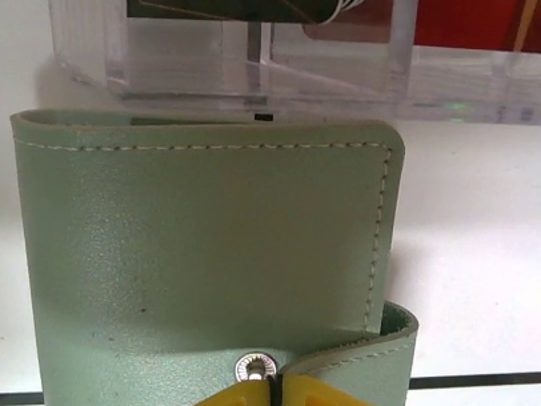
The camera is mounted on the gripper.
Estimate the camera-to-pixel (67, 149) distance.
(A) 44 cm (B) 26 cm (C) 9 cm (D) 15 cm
(C) 9 cm
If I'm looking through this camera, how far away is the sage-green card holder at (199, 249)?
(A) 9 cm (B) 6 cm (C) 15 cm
(A) 9 cm
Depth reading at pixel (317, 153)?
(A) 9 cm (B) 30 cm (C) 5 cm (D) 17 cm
(A) 9 cm
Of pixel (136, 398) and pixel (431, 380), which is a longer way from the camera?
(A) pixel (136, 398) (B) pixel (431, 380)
(B) pixel (431, 380)
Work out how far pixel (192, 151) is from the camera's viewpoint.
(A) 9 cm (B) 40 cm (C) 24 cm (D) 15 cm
(A) 9 cm
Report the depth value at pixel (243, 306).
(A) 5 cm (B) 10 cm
(B) 10 cm
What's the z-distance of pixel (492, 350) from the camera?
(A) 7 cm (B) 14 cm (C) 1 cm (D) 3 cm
(B) 14 cm
